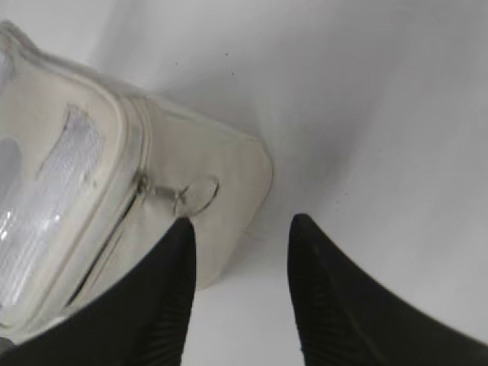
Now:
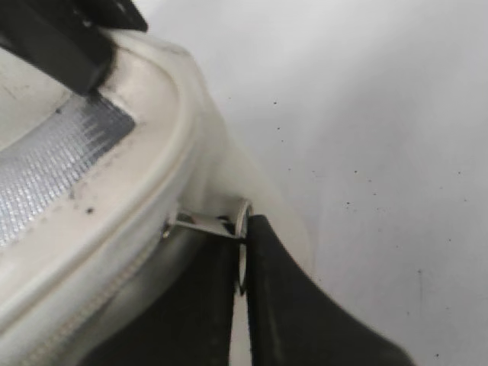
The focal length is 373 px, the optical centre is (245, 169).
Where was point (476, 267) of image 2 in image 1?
[363, 182]
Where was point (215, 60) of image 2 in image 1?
[192, 71]
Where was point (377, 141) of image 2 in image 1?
[303, 114]
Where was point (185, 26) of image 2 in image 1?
[166, 47]
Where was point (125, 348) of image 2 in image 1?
on the gripper
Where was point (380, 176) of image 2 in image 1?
[307, 137]
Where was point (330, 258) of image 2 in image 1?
[284, 193]
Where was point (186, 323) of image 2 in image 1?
on the gripper
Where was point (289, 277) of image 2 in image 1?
on the gripper
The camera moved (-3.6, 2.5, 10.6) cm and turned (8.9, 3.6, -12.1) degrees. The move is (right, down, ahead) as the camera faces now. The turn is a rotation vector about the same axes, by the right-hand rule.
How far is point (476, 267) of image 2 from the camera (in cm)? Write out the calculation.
In image 1: (363, 182)
Lens distortion: small
Without the rotation = (363, 182) rotated by (-8.9, -3.6, 12.1) degrees = (329, 262)
Shift in x = 329 - 476 = -147 px
Pixels from centre = 329 - 245 = 84 px
Depth = (focal length × move right - pixels from centre × move ahead) / shift = (373 × (-3.6) - 84 × 10.6) / (-147) = (-1342.8 - 890.4) / (-147) = -2233.2 / (-147) = 15.2 cm
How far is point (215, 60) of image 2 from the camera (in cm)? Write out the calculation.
In image 1: (192, 71)
Lens distortion: small
Without the rotation = (192, 71) rotated by (-8.9, -3.6, 12.1) degrees = (185, 119)
Shift in y = 119 - 60 = 59 px
Pixels from centre = 119 - 169 = -50 px
Depth = (focal length × move down - pixels from centre × move ahead) / shift = (373 × 2.5 - (-50) × 10.6) / 59 = (932.5 - (-530)) / 59 = 1462.5 / 59 = 24.8 cm
